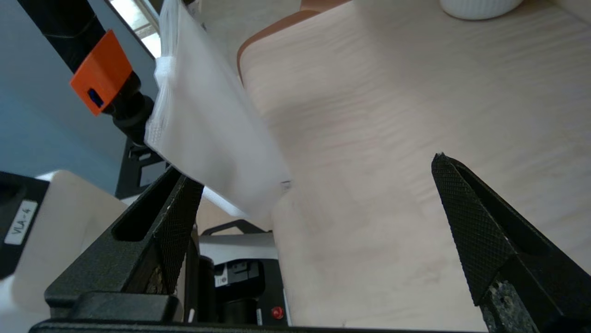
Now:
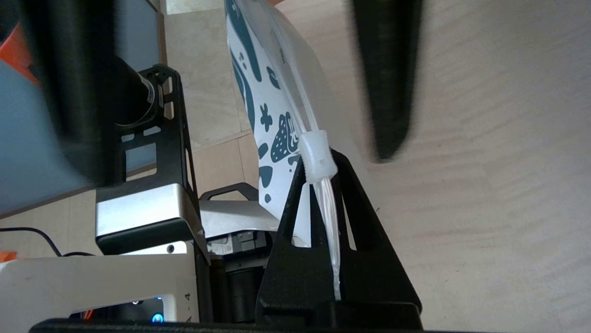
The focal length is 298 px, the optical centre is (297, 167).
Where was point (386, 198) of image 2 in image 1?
[305, 131]
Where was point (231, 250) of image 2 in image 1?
[225, 282]
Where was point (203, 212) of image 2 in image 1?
[203, 244]
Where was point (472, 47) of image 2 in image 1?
[363, 52]
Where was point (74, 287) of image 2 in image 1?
[96, 206]
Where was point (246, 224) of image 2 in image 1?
[241, 253]
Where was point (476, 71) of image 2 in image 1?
[364, 63]
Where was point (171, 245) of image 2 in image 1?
hidden
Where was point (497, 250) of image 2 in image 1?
[367, 148]
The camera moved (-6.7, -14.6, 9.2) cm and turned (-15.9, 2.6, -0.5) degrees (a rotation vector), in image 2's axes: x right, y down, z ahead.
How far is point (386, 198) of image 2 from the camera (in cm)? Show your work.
In image 1: (305, 131)
Lens distortion: small
Without the rotation = (305, 131) rotated by (15.9, -2.6, 0.5) degrees = (292, 42)
Shift in y = 42 − 198 = -156 px
Pixels from centre = 42 − 167 = -125 px
Depth = (focal length × move down − pixels from centre × move ahead) ÷ shift = (298 × (-14.6) − (-125) × 9.2) ÷ (-156) = (-4350.8 − (-1150)) ÷ (-156) = -3200.8 ÷ (-156) = 20.5 cm
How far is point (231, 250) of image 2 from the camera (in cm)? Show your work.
In image 1: (225, 282)
Lens distortion: small
Without the rotation = (225, 282) rotated by (15.9, -2.6, 0.5) degrees = (215, 194)
Shift in y = 194 − 250 = -56 px
Pixels from centre = 194 − 167 = 27 px
Depth = (focal length × move down − pixels from centre × move ahead) ÷ shift = (298 × (-14.6) − 27 × 9.2) ÷ (-56) = (-4350.8 − 248.4) ÷ (-56) = -4599.2 ÷ (-56) = 82.1 cm
